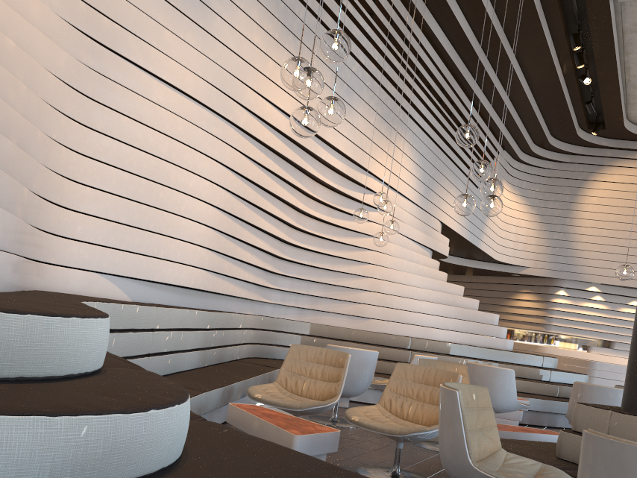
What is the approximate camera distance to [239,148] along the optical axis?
5.89 metres

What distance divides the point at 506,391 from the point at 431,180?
15.1 ft

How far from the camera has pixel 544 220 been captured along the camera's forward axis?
627 inches

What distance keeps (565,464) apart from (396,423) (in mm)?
1100

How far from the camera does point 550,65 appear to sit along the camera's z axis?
38.6 feet

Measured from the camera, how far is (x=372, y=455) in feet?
16.3

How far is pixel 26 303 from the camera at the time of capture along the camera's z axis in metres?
2.01

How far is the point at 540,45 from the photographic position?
1109 centimetres

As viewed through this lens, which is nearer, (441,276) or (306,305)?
(306,305)

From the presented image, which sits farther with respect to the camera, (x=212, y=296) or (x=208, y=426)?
(x=212, y=296)

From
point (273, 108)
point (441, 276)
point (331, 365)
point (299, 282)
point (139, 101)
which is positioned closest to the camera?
point (139, 101)

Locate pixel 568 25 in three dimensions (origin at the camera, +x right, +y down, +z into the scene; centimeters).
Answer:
(389, -330, 1100)

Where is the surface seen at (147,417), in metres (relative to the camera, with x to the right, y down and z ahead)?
(-0.40, 0.41, 1.48)

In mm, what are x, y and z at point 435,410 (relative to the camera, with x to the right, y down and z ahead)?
(805, 1171, 4434)

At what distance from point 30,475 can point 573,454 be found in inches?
136

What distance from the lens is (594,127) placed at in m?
14.8

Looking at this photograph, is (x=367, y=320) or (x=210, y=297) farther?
(x=367, y=320)

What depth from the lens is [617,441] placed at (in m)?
2.06

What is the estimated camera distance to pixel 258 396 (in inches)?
182

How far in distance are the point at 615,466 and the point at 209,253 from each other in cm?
415

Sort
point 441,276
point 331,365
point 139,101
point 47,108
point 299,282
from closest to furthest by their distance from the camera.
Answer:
point 47,108, point 139,101, point 331,365, point 299,282, point 441,276

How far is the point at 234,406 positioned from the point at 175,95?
2.39 metres

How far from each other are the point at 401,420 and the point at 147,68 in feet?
9.92
